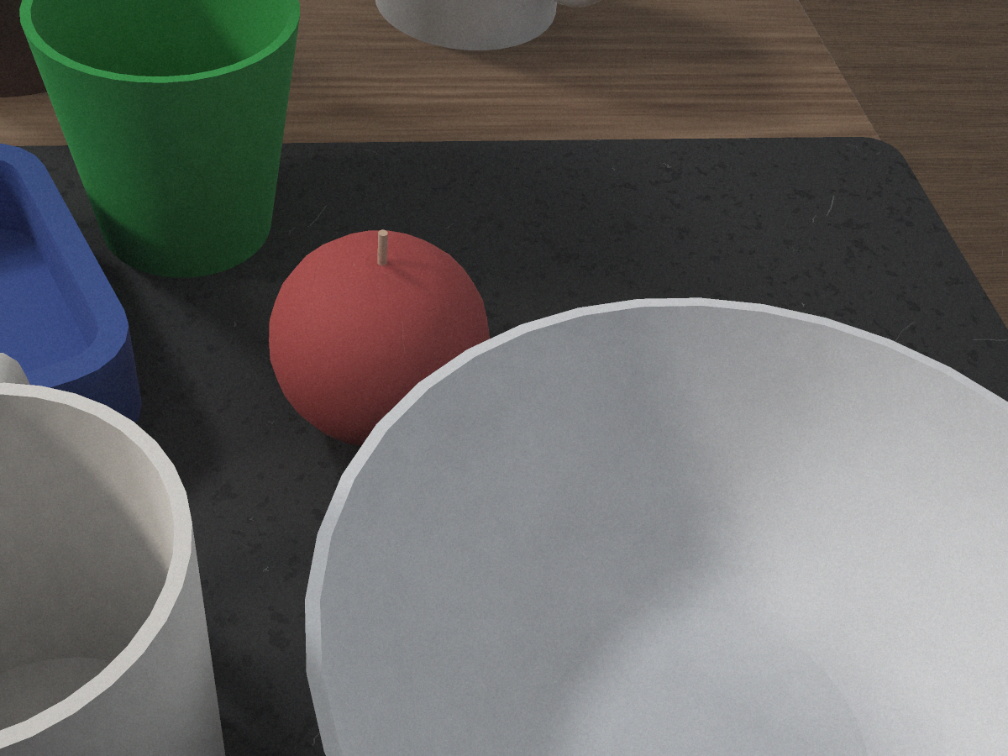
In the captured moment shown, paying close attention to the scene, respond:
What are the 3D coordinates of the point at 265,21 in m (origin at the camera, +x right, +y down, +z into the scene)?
(-0.075, -0.112, 0.393)

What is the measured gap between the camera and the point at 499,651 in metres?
0.308

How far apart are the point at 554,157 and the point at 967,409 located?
0.204 meters

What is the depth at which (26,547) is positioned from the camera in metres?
0.269

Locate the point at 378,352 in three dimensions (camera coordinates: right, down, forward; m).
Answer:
(-0.032, -0.007, 0.322)

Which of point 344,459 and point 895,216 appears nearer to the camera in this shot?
point 344,459

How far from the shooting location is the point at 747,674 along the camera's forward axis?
0.316m

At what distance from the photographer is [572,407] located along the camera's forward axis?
1.070ft

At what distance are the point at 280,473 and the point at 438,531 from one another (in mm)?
68

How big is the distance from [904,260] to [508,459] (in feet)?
0.651

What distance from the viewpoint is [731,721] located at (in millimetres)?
306

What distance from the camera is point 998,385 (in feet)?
1.324

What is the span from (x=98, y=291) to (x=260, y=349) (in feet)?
0.177

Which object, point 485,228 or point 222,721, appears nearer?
point 222,721

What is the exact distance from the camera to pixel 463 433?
0.308 m

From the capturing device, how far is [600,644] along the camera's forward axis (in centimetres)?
31.8

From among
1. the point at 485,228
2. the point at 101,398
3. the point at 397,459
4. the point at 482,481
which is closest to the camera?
the point at 397,459
